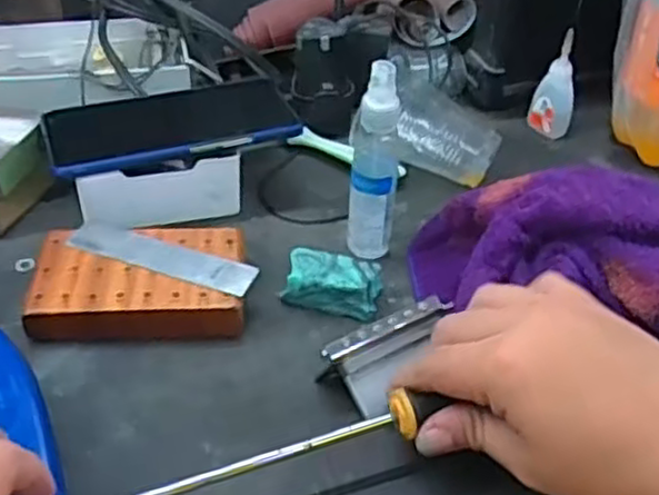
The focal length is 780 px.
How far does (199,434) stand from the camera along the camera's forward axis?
41.4 cm

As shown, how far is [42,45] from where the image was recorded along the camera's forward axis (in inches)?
25.44

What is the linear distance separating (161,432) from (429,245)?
0.698 ft

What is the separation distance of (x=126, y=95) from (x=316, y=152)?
0.486 feet

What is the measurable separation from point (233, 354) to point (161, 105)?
26.0 cm

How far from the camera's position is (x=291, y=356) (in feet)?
1.500

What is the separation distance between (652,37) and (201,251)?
0.362 metres

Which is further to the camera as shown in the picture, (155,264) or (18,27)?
(18,27)

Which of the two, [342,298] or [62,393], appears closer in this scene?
[62,393]

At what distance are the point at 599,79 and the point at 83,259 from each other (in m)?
0.432

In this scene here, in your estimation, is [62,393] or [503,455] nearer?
[503,455]

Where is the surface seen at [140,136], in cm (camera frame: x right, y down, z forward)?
(-15.2, -9.0, 63.1)

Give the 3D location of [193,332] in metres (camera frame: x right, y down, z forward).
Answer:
(-0.079, 0.049, 0.457)

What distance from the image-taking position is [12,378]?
38.6 cm

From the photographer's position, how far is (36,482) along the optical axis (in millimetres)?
314

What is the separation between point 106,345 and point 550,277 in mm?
254

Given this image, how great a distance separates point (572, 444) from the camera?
325 mm

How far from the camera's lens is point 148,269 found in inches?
18.50

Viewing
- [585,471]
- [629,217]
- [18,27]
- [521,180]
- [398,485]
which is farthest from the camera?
[18,27]

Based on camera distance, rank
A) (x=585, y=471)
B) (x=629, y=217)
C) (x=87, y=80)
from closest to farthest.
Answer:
1. (x=585, y=471)
2. (x=629, y=217)
3. (x=87, y=80)

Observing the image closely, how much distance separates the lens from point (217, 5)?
2.213ft

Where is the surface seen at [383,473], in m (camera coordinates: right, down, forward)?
(0.028, 0.114, 0.393)

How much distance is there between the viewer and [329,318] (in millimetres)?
480
